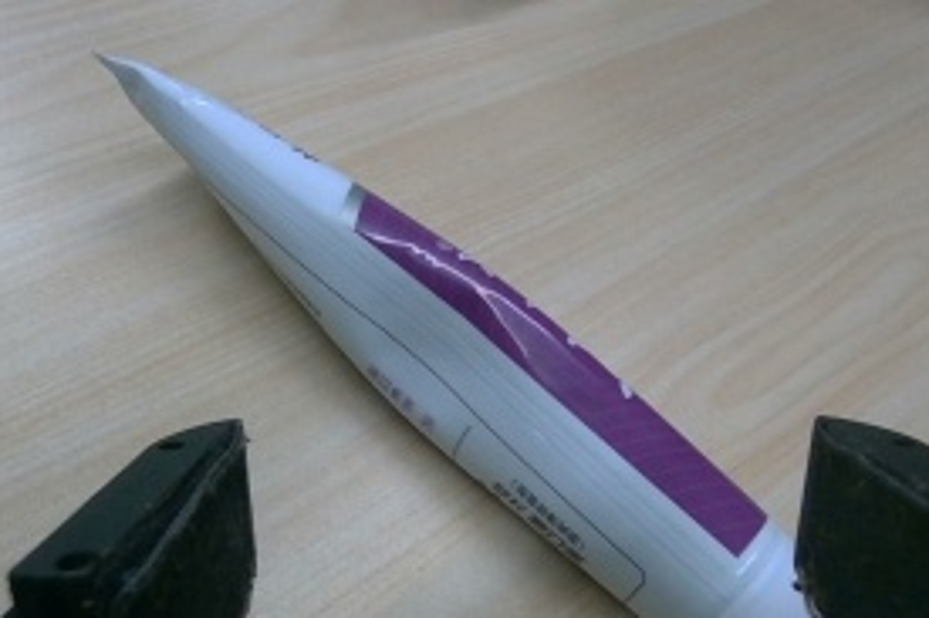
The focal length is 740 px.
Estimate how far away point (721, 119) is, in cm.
25.8
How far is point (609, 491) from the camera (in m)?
0.13
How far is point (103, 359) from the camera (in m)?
0.16
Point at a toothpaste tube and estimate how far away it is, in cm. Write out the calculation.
Pixel: (491, 379)
Edge pixels: (417, 424), (523, 302)
Size in pixels = √((523 − 417)² + (424 − 302)²) = 162 px
Physical size ≈ 3.3 cm
Depth = focal length × physical size / size in pixels = 740 × 3.3 / 162 = 15.1 cm
